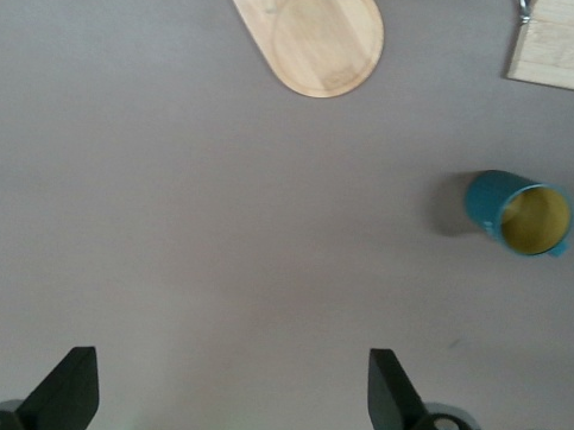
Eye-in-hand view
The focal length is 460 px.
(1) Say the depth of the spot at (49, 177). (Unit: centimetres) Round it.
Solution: 58 cm
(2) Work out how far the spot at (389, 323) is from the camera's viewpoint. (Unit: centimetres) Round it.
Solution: 65 cm
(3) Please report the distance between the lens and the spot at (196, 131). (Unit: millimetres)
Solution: 566 mm
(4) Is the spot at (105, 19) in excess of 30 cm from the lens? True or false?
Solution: true
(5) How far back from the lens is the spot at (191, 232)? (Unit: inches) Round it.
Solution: 24 in
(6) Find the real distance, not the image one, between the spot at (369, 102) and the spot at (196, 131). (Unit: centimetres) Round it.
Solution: 21 cm
